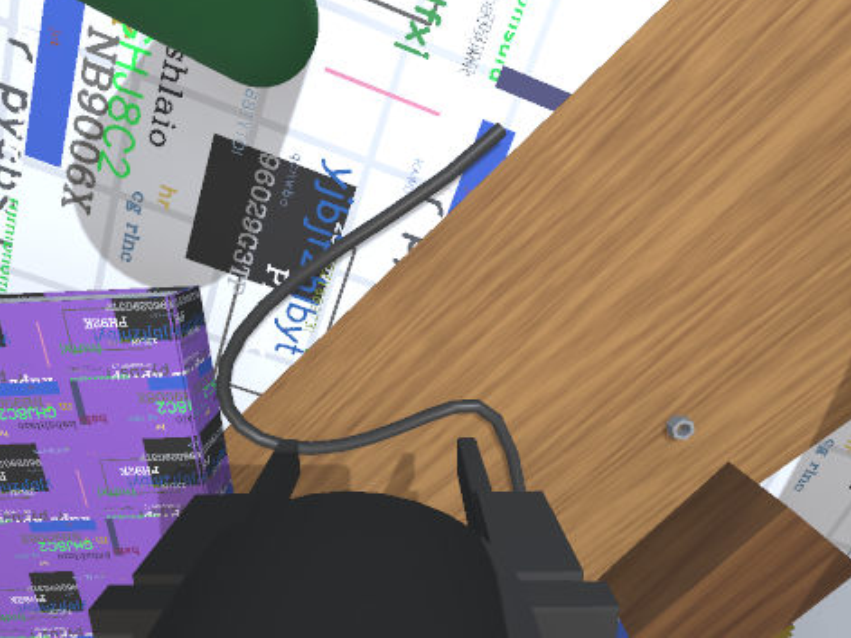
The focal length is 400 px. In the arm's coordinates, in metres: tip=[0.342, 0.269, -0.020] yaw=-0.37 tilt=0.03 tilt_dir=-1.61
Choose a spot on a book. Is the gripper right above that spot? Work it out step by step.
Book: at (35, 441)
Where the gripper would land: (385, 381)
Offset right in the picture ≈ -0.145 m
Offset up in the picture ≈ -0.016 m
Picture right, in the arm's axes = (cos(yaw), sin(yaw)) = (cos(-0.37), sin(-0.37)) = (0.932, -0.362)
Picture up, in the arm's axes = (-sin(yaw), cos(yaw)) = (0.362, 0.932)
Move = offset right * picture right + offset up * picture up = -0.145 * (0.932, -0.362) + (-0.016) * (0.362, 0.932) = (-0.141, 0.038) m
Target = tip + move = (0.342, 0.269) + (-0.141, 0.038) = (0.201, 0.307) m
Length of the move = sqrt((-0.141)^2 + 0.038^2) = 0.146 m
Lined up (within 0.02 m)? 0.146 >= 0.02, so no
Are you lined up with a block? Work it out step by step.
Block: at (725, 566)
Where the gripper would land: (385, 381)
Offset right in the picture ≈ 0.147 m
Offset up in the picture ≈ -0.074 m
Picture right, in the arm's axes = (cos(yaw), sin(yaw)) = (cos(-0.37), sin(-0.37)) = (0.932, -0.362)
Picture up, in the arm's axes = (-sin(yaw), cos(yaw)) = (0.362, 0.932)
Move = offset right * picture right + offset up * picture up = 0.147 * (0.932, -0.362) + (-0.074) * (0.362, 0.932) = (0.110, -0.122) m
Target = tip + move = (0.342, 0.269) + (0.110, -0.122) = (0.452, 0.147) m
Length of the move = sqrt(0.110^2 + (-0.122)^2) = 0.164 m
Lined up (within 0.02 m)? 0.164 >= 0.02, so no
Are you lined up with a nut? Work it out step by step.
Nut: at (683, 429)
Where the gripper would land: (385, 381)
Offset right in the picture ≈ 0.142 m
Offset up in the picture ≈ -0.025 m
Picture right, in the arm's axes = (cos(yaw), sin(yaw)) = (cos(-0.37), sin(-0.37)) = (0.932, -0.362)
Picture up, in the arm's axes = (-sin(yaw), cos(yaw)) = (0.362, 0.932)
Move = offset right * picture right + offset up * picture up = 0.142 * (0.932, -0.362) + (-0.025) * (0.362, 0.932) = (0.123, -0.075) m
Target = tip + move = (0.342, 0.269) + (0.123, -0.075) = (0.465, 0.194) m
Length of the move = sqrt(0.123^2 + (-0.075)^2) = 0.144 m
Lined up (within 0.02 m)? 0.144 >= 0.02, so no
